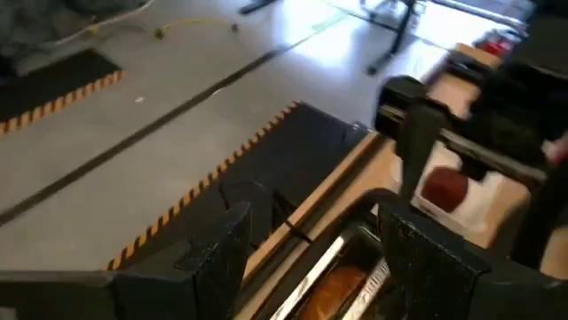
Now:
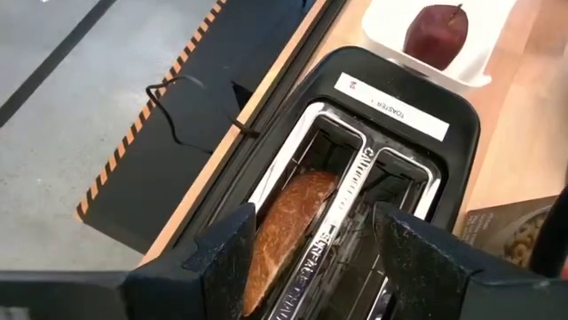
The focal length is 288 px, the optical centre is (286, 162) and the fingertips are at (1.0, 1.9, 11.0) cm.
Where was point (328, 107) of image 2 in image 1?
[364, 223]
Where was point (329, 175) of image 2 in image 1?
[361, 268]
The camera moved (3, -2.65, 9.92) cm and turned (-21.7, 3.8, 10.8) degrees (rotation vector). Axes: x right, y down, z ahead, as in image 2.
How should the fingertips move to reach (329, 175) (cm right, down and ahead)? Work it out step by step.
Match in image 1: (361, 268)
Lens distortion: small
Without the rotation = (361, 268) rotated by (21.7, -3.8, -10.8) degrees = (345, 142)
Disparity in y = 142 - 175 = -33 px
Pixels from centre = 142 - 162 = -20 px
Depth = (focal length * move down - pixels from centre * move ahead) / disparity = (288 * (-2.65) - (-20) * 9.92) / (-33) = (-763.2 - (-198.4)) / (-33) = -564.8 / (-33) = 17.1 cm
Right of the camera = (x - centre x) * depth / focal length = (329 - 286) * 17.1 / 288 = 2.6 cm
Down from the camera = (y - centre y) * depth / focal length = (175 - 162) * 17.1 / 288 = 0.8 cm
Offset = (right, down, depth) - fingertips = (2.6, 0.8, 17.1) - (1.0, 1.9, 11.0) = (1.6, -1.1, 6.1) cm
Is that point where the fingertips would close? no
